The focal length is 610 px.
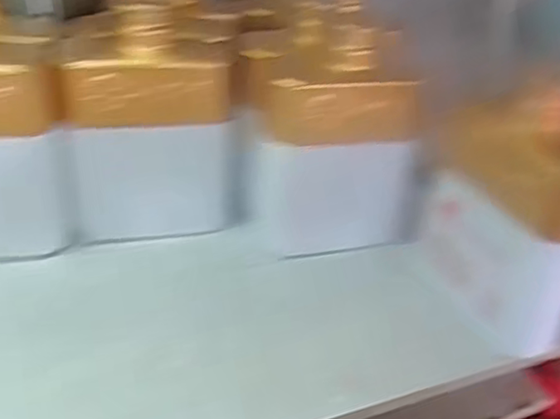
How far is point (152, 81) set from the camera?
404 mm

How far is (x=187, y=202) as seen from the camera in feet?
1.581

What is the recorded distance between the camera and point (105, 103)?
40.3cm

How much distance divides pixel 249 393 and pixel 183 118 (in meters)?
0.206

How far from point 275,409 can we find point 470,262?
18.1 centimetres

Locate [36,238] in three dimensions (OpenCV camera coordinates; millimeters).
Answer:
(-172, 21, 441)

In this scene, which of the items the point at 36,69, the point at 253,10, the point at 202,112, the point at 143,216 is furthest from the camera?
the point at 253,10

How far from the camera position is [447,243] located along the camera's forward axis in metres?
0.407

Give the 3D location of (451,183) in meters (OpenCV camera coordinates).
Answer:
(0.112, -0.017, 0.398)

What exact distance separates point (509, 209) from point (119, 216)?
27.7 cm

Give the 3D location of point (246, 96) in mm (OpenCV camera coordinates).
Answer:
(-24, -83, 451)

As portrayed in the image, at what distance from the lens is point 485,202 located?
1.234 feet

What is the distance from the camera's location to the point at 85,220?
17.85 inches

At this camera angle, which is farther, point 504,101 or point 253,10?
point 253,10

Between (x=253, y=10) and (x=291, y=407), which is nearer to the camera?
(x=291, y=407)

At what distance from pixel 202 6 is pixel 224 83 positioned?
7.55 inches

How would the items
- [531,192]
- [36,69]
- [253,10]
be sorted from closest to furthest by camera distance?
[531,192]
[36,69]
[253,10]

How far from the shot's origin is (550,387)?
458mm

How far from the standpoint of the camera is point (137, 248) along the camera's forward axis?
45.9 centimetres

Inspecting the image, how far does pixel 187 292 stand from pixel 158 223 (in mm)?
58

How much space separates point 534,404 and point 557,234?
0.513ft

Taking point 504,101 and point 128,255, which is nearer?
point 504,101

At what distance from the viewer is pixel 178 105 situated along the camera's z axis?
418 mm
